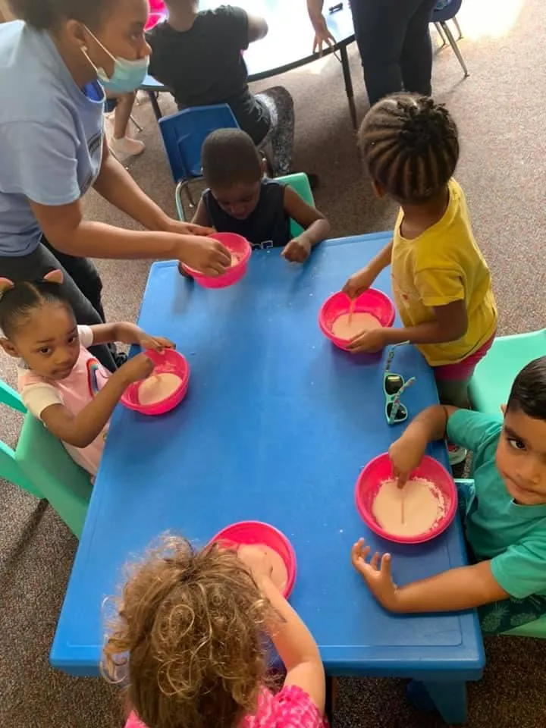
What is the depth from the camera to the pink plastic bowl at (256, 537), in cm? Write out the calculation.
Edge pixels: (214, 536), (292, 593)
Actual size across the line of sight ~ 16.4 cm
Size in pixels = sqrt((292 - 214)**2 + (593 - 536)**2) = 97 px
Focal length ~ 610 px
Distance from the camera = focal length * actual size / size in pixels = 610 * 16.4 / 97 = 103.1 cm
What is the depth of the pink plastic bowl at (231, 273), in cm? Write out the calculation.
Edge pixels: (198, 284), (245, 238)
Actual size across the line of sight ~ 16.4 cm
Size in pixels = sqrt((245 - 198)**2 + (284 - 238)**2) = 66 px
Distance from the camera = focal length * actual size / size in pixels = 610 * 16.4 / 66 = 151.6 cm
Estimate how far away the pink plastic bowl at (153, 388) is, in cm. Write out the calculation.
Edge pixels: (176, 350), (144, 415)
Actual size across the line of sight ~ 15.8 cm
Size in pixels = sqrt((176 - 144)**2 + (415 - 350)**2) = 72 px
Distance from the camera = focal length * actual size / size in pixels = 610 * 15.8 / 72 = 133.9 cm
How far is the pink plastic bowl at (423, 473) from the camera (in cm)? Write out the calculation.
Edge pixels: (354, 498), (457, 498)
Actual size across the line of sight ~ 18.0 cm
Size in pixels = 457 - 354 = 103 px
Distance from the camera = focal length * actual size / size in pixels = 610 * 18.0 / 103 = 106.6 cm
